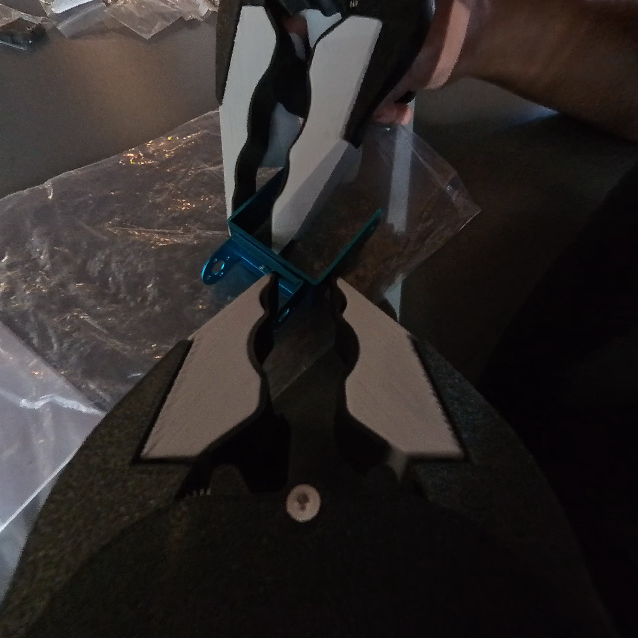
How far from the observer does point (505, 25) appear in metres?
0.184

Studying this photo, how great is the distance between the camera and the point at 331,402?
145 mm

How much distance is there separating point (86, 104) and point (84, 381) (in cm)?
18.9

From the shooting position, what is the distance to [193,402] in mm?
74

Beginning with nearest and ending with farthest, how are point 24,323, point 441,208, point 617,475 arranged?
point 617,475, point 24,323, point 441,208

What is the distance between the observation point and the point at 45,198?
16.1cm

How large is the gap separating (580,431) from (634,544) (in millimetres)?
34

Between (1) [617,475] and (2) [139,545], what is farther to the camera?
(1) [617,475]

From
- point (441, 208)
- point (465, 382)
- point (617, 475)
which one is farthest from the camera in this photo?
point (441, 208)

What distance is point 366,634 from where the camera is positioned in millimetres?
41

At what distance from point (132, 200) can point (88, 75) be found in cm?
12.1

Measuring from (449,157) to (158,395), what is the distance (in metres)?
0.246

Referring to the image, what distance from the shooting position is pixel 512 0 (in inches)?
6.98

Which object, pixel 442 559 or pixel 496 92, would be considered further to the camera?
pixel 496 92

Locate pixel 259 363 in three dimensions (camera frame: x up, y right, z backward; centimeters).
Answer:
(-1.4, -1.9, -9.6)

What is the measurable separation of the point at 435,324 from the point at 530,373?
5.0 centimetres

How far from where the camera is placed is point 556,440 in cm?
12.9

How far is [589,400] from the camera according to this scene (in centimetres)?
12.0

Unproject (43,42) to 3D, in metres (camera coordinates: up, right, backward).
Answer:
(0.204, -0.203, -0.206)

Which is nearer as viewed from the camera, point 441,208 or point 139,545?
point 139,545

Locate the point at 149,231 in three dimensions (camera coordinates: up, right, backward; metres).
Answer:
(0.049, -0.095, -0.163)

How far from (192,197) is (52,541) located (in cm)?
17.1

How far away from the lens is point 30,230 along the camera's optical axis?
15.3 cm
